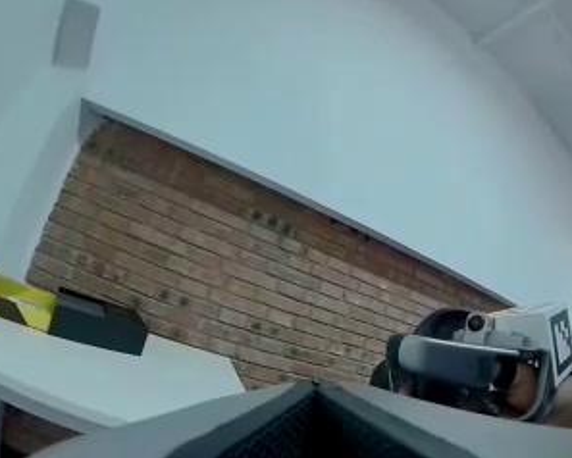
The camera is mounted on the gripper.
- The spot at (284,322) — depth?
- Estimated at 113.5 centimetres.
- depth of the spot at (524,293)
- That's 146.3 centimetres.
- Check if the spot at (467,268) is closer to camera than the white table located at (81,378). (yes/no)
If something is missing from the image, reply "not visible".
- No
